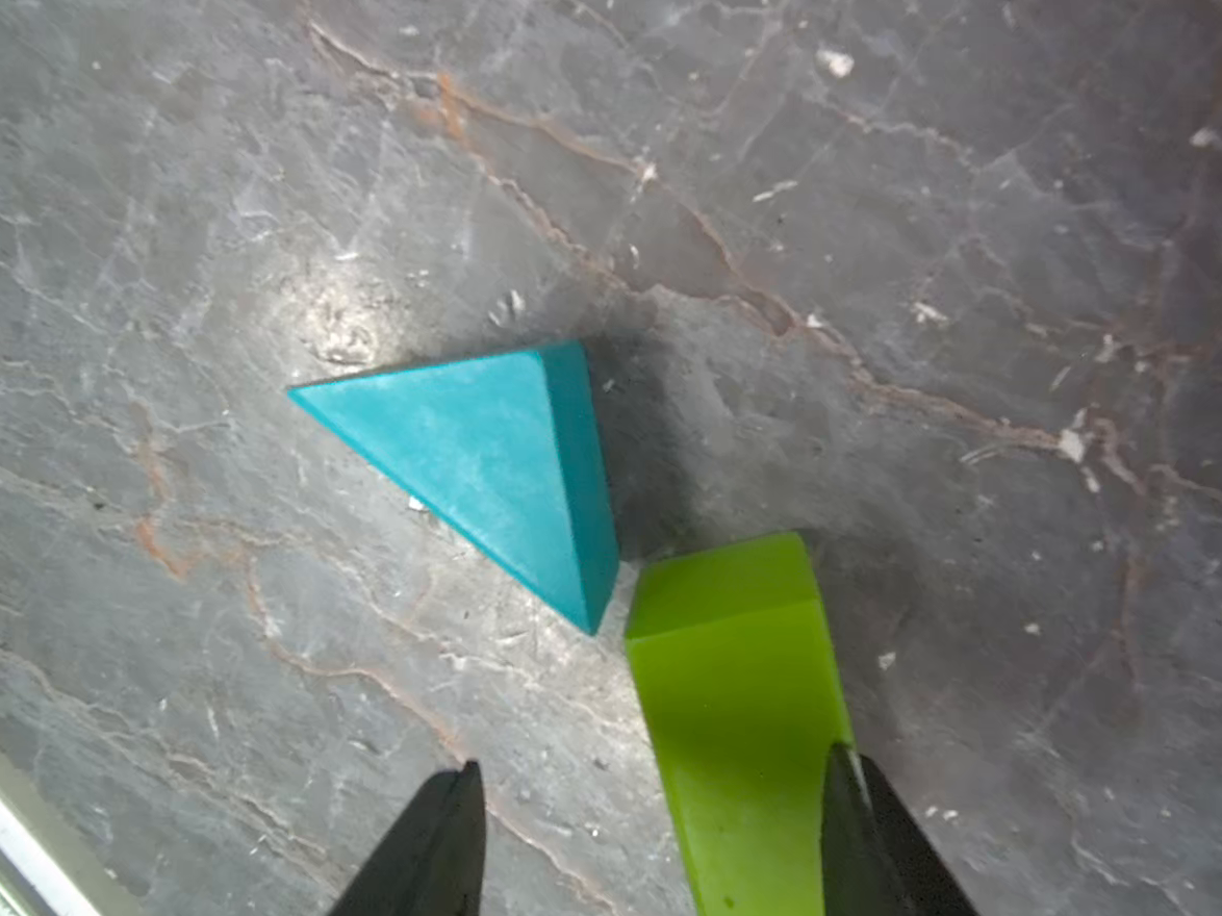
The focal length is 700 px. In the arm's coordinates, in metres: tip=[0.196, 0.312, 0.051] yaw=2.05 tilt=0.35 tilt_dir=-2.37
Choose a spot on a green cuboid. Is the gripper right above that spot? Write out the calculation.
Green cuboid: at (737, 757)
Going straight down, the gripper lands at: (672, 786)
Offset right in the picture ≈ 0.009 m
Offset up in the picture ≈ 0.005 m
Picture right, in the arm's axes = (cos(yaw), sin(yaw)) = (cos(2.05), sin(2.05)) = (-0.461, 0.887)
Picture up, in the arm's axes = (-sin(yaw), cos(yaw)) = (-0.887, -0.461)
Move = offset right * picture right + offset up * picture up = 0.009 * (-0.461, 0.887) + 0.005 * (-0.887, -0.461) = (-0.009, 0.006) m
Target = tip + move = (0.196, 0.312) + (-0.009, 0.006) = (0.187, 0.318) m
Length of the move = sqrt((-0.009)^2 + 0.006^2) = 0.011 m
Lined up (within 0.02 m)? 0.011 < 0.02, so yes
